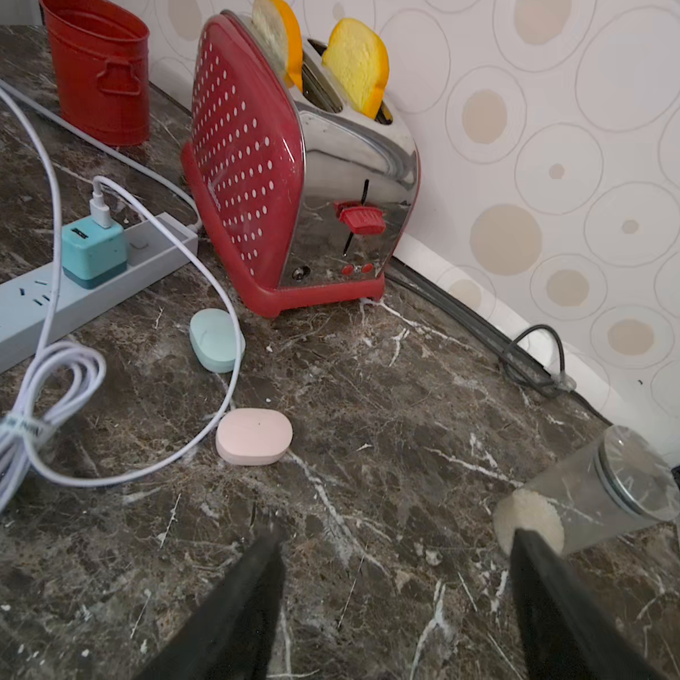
- Out of the green case at column 217, row 341 and the jar at column 596, row 494, which is bigger in real life?
- the jar
- As seen in the frame, should the toaster at column 253, row 176 be carried up or down to reach the pink case at column 256, row 435?
- down
- Is the pink case at column 256, row 435 slimmer than 40 mm? Yes or no?
- no
